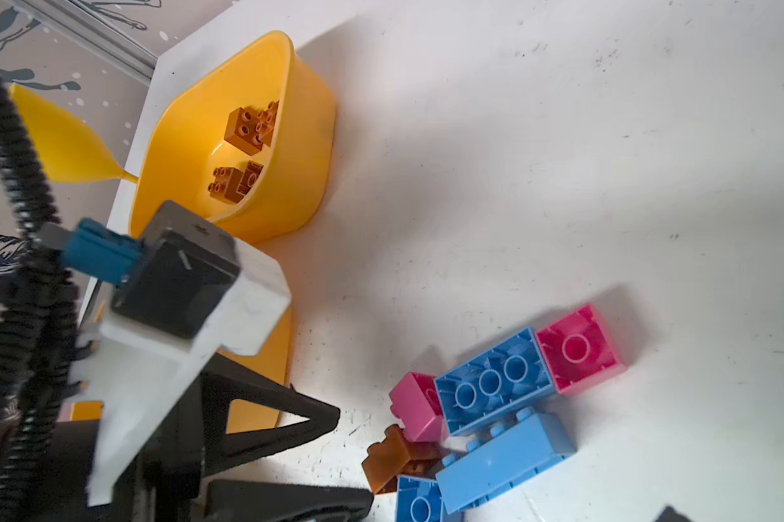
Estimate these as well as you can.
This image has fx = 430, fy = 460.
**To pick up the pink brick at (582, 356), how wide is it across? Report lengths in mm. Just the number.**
32

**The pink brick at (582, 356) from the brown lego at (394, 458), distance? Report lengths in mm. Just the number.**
114

